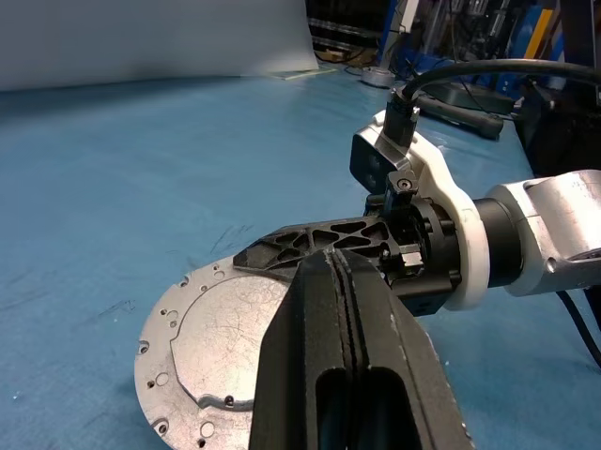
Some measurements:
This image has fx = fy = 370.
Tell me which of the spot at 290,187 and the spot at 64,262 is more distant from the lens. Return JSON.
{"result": "spot at 290,187"}
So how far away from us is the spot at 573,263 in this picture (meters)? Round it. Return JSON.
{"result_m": 0.16}
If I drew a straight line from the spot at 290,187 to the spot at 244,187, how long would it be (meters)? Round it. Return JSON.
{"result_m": 0.05}
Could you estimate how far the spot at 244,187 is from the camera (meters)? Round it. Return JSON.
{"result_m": 0.37}
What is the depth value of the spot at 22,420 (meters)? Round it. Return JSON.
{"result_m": 0.15}
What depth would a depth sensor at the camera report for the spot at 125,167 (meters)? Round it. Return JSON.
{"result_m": 0.35}
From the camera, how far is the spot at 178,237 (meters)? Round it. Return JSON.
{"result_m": 0.28}
